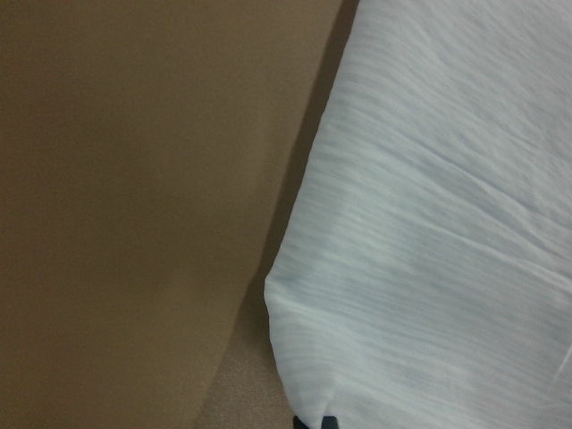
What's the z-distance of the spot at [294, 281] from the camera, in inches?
7.0 inches
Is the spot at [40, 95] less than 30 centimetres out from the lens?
Yes
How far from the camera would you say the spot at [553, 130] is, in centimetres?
21.2 centimetres
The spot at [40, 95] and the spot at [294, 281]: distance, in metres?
0.120 metres
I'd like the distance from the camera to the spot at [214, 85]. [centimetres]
16.7 centimetres
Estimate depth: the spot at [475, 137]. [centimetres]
19.8 centimetres
